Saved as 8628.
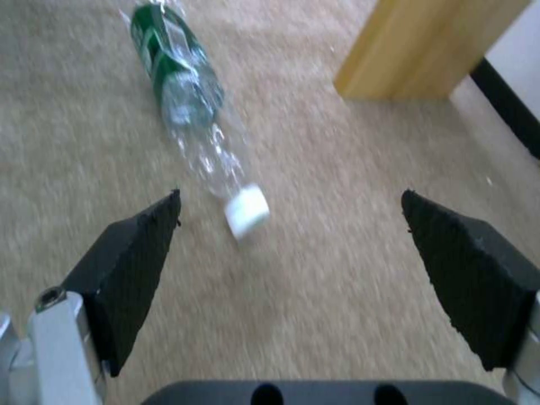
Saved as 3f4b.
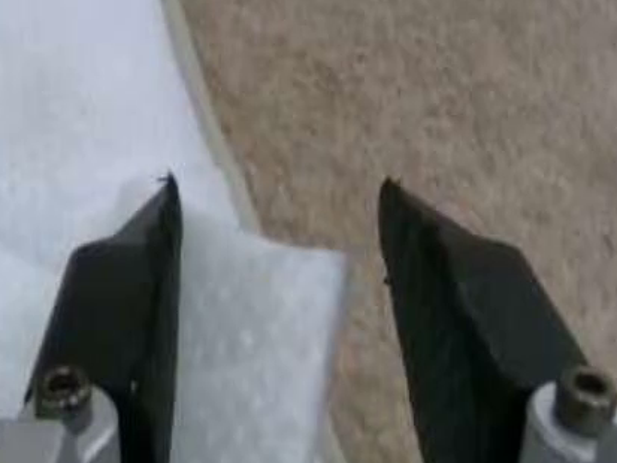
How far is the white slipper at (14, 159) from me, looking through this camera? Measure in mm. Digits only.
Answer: 164
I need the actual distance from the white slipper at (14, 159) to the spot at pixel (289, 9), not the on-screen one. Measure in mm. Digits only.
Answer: 132
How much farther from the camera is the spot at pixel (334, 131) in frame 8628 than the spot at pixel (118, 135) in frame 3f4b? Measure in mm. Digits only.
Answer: 165
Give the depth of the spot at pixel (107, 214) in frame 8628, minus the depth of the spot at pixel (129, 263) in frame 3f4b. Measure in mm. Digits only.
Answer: 85
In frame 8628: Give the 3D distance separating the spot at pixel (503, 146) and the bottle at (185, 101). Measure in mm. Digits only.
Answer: 680
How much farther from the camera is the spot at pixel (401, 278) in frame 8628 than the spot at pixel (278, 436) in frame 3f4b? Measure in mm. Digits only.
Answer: 145
